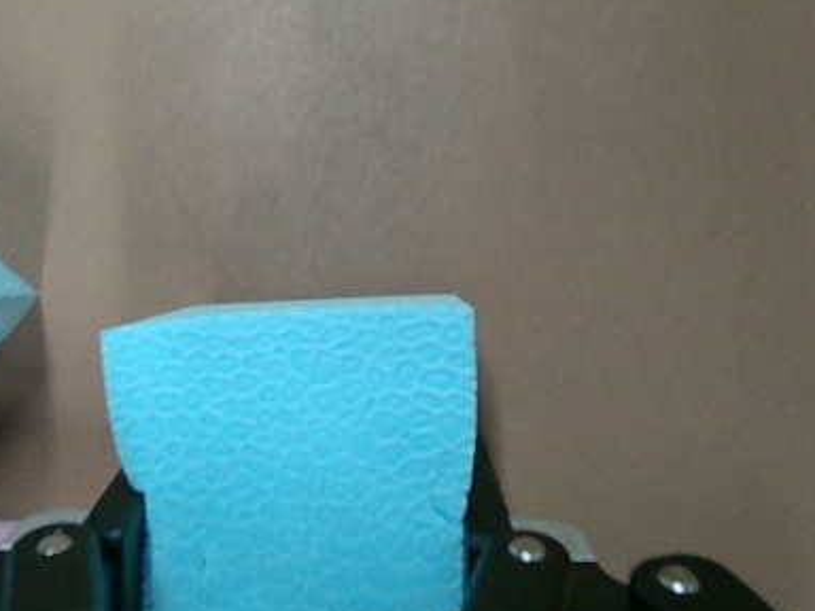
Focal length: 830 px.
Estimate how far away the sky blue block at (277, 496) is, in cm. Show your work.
Actual size ≈ 5.0 cm
Opposite edges: (147, 500), (467, 491)
Size in the image = √((467 − 147)² + (500 − 491)²) = 320 px
Depth = focal length × actual size / size in the image = 830 × 5.0 / 320 = 13.0 cm
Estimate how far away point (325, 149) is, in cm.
20.4
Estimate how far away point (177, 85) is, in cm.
20.9
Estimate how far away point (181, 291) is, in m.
0.203
